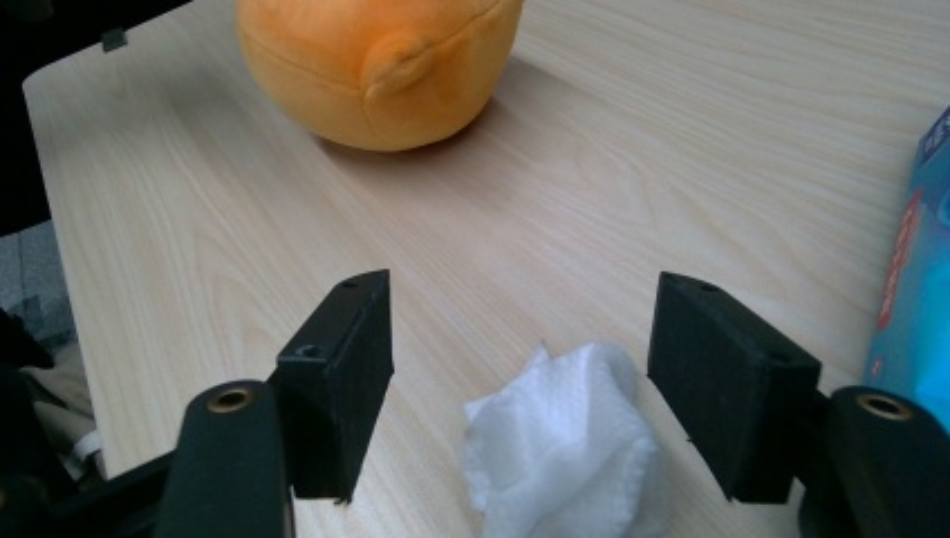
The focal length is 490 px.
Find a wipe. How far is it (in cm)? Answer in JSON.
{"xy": [559, 451], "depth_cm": 13.8}
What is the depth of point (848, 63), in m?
0.254
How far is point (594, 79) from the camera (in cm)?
28.5
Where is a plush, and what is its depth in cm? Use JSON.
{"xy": [382, 70], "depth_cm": 20.0}
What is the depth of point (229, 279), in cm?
23.8
